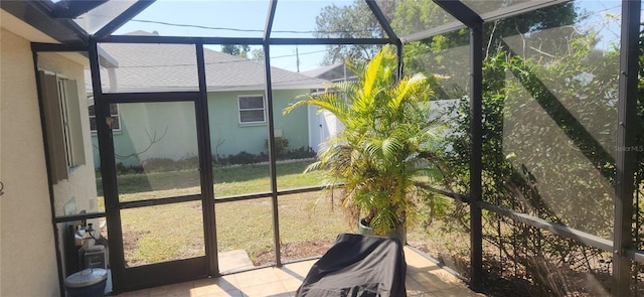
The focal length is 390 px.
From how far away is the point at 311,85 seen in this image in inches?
394

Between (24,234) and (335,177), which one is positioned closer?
(24,234)

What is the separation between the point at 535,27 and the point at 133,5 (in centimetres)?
340

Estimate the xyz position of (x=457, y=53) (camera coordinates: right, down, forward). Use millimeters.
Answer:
(1317, -921, 3793)

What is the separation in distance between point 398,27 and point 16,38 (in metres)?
3.68

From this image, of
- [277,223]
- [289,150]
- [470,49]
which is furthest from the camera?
[289,150]

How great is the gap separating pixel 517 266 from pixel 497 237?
0.30 m

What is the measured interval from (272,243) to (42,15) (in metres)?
3.62

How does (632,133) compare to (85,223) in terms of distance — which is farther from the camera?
(85,223)

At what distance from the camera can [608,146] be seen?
8.17ft

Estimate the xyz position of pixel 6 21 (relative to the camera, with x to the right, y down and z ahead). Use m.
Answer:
(-2.14, -0.86, 2.64)

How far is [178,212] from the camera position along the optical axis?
418 centimetres

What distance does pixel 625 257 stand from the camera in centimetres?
239

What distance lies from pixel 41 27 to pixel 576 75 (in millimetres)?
3792

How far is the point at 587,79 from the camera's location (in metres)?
2.62

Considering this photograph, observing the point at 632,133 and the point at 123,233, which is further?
the point at 123,233

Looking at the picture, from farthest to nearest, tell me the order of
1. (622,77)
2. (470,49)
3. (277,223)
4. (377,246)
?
(277,223) → (470,49) → (377,246) → (622,77)

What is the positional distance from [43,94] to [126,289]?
6.69 feet

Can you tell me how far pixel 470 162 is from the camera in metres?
3.64

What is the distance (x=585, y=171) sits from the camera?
2703 millimetres

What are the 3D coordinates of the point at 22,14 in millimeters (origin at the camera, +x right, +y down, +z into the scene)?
(-1874, -838, 2439)

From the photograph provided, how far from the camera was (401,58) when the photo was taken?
4.73 m

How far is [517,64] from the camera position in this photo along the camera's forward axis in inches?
124
